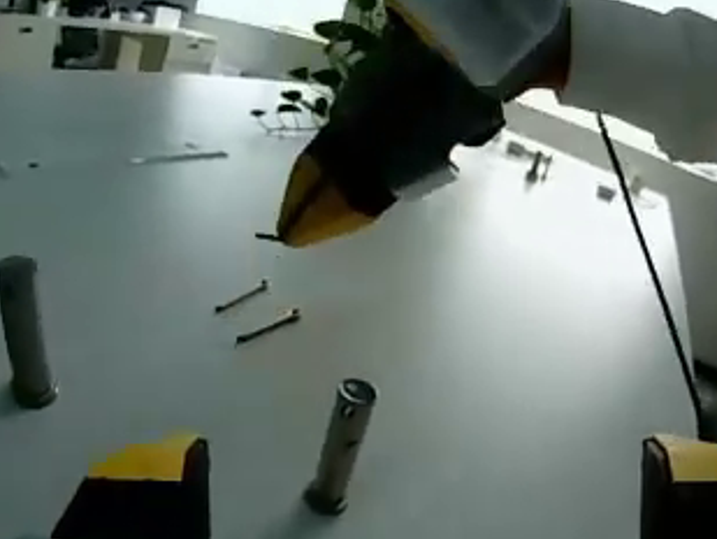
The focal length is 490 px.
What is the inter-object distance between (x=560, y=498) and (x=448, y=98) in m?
0.205

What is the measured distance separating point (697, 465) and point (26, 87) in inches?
36.62

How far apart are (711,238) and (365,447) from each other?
241.5cm

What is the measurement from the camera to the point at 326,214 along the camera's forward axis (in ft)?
0.813

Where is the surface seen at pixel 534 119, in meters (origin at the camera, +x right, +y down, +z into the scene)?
(0.906, -0.773, 2.346)

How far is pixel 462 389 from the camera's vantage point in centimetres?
28.7

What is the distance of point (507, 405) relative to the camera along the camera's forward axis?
282 mm

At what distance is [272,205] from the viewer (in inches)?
18.79

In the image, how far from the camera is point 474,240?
1.781 feet

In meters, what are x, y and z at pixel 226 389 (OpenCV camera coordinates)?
(-0.067, 0.061, 0.238)

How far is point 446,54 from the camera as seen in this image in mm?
182

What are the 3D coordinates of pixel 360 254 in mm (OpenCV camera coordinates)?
(2, -13, 431)

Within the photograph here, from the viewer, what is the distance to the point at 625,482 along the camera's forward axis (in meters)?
0.232

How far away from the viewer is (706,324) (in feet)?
6.619

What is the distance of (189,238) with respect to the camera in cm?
37.0

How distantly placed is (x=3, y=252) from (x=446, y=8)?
30.9cm

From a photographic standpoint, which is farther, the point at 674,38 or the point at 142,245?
the point at 142,245

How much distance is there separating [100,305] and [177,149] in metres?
0.341

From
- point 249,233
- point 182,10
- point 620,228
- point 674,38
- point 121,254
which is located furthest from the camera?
point 182,10

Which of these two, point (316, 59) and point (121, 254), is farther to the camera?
point (316, 59)

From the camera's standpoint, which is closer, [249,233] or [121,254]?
[121,254]

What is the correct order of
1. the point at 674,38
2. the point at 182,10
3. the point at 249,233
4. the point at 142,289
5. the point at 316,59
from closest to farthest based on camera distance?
1. the point at 674,38
2. the point at 142,289
3. the point at 249,233
4. the point at 316,59
5. the point at 182,10

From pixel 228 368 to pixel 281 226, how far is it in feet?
0.267
